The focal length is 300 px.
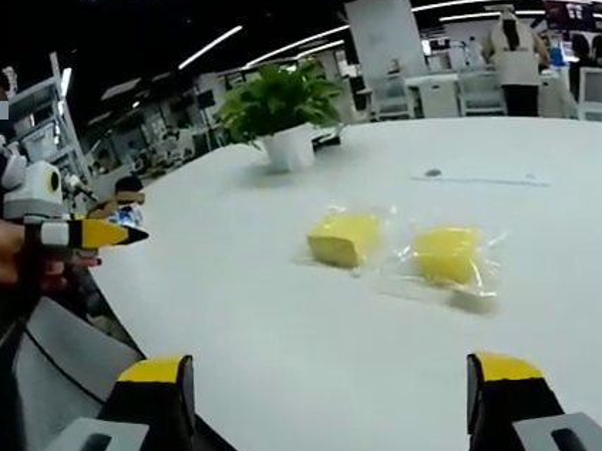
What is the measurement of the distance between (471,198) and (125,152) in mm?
6537

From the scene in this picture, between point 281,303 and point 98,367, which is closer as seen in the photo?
point 98,367

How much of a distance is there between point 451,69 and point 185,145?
206.97 inches

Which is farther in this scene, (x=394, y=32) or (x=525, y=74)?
(x=394, y=32)

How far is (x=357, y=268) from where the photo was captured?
1.308 feet

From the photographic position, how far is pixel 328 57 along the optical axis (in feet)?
17.30

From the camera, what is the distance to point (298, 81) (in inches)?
31.11

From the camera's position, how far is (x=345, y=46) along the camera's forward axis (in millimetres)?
5042

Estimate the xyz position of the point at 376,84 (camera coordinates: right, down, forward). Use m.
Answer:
(0.894, -1.739, 3.327)

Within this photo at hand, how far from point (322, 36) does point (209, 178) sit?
5.28m

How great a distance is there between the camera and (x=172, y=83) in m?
5.54

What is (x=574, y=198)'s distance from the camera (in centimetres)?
34.9

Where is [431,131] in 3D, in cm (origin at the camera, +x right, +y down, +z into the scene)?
(43.7, -32.1, 91.5)

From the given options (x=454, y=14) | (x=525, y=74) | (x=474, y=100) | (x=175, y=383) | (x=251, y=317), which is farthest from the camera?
(x=454, y=14)

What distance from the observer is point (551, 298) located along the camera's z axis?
0.23 meters

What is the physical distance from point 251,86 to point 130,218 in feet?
2.17

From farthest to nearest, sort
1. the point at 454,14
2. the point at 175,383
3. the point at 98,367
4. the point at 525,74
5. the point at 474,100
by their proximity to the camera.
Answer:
the point at 454,14 → the point at 474,100 → the point at 525,74 → the point at 98,367 → the point at 175,383

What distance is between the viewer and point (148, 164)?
5.74 meters

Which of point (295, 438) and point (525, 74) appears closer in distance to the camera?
point (295, 438)

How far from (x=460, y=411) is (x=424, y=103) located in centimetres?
328.0

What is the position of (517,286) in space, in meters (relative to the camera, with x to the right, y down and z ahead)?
(0.238, 0.069, 0.266)

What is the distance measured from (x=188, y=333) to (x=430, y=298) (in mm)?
317

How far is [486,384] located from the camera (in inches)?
2.75
